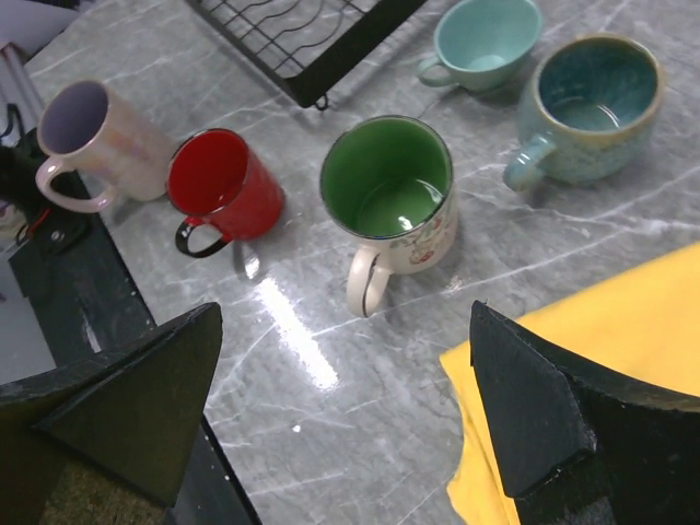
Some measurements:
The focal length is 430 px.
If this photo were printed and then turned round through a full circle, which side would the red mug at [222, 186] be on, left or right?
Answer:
left
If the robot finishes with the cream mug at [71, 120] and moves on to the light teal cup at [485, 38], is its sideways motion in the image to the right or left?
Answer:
right
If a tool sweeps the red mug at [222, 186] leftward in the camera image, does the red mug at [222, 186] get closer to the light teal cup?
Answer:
no
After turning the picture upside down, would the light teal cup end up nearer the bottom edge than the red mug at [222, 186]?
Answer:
yes
